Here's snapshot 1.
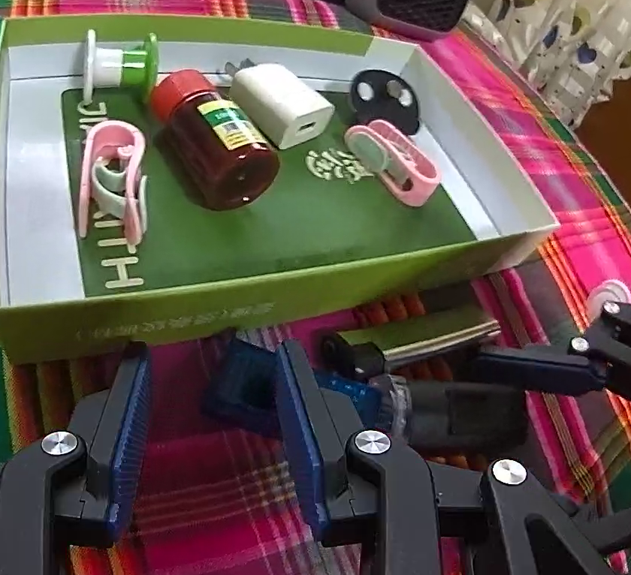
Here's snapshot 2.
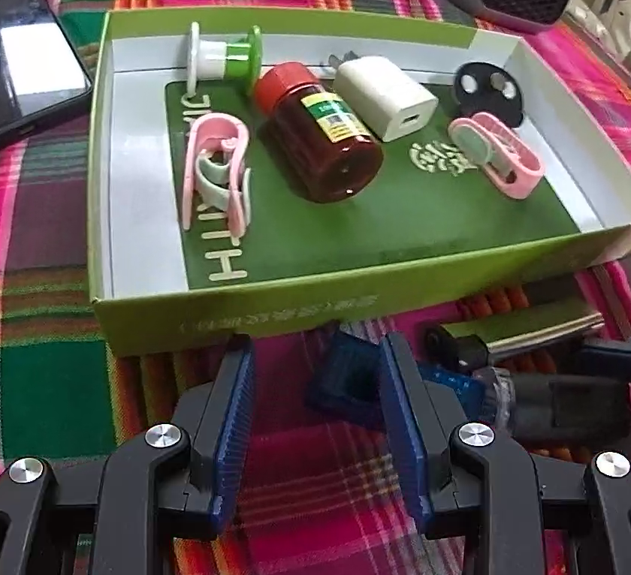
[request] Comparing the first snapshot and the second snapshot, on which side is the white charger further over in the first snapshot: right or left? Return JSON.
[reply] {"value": "left"}
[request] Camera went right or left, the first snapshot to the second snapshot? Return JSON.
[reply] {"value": "left"}
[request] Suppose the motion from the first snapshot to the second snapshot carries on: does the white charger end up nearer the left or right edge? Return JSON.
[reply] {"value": "right"}
